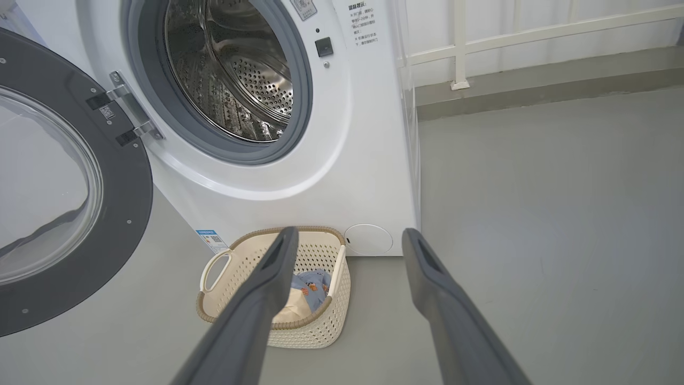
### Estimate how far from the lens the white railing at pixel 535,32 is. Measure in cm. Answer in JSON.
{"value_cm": 90.2}

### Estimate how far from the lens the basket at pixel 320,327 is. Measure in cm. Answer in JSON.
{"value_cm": 41.3}

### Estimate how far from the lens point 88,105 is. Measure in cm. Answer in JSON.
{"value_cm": 40.9}

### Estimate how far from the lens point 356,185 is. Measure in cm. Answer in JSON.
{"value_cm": 46.8}

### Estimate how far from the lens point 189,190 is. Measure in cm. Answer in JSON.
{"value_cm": 58.6}

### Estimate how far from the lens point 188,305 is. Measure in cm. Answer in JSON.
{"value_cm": 65.3}

